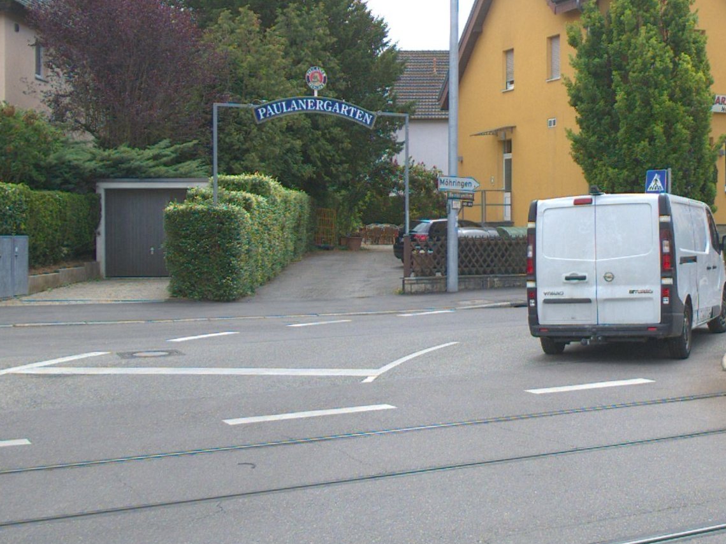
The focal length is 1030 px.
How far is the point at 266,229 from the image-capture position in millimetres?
26212

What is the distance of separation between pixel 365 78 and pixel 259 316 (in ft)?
76.0

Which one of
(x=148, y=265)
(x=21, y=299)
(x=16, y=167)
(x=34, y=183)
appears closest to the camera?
(x=21, y=299)

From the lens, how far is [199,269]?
22.0m

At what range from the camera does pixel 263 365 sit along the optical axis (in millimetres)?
12425

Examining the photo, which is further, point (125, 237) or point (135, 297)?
point (125, 237)

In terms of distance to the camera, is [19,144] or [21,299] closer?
[21,299]

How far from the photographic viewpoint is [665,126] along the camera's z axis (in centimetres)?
2629

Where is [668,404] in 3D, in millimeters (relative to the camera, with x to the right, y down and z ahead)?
(2732, 1139, 9080)

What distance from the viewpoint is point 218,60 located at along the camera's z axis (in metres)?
31.9

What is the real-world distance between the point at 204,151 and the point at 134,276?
19.2 ft

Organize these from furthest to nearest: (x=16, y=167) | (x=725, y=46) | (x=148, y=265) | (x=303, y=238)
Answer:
(x=303, y=238), (x=725, y=46), (x=148, y=265), (x=16, y=167)

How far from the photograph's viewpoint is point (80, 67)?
30686 mm

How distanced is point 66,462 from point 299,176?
29.7 meters

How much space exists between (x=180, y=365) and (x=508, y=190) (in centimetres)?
2315

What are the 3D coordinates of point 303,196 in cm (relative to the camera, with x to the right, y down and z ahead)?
(-194, -237, 3424)

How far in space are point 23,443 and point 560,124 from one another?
25.0m

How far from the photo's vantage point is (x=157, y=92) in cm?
2923

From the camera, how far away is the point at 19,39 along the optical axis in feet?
105

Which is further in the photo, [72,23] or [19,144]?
[72,23]

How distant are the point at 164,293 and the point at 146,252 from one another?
436cm

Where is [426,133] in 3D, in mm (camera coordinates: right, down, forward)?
(3790, -7959, 61735)

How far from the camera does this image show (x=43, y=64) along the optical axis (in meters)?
34.2
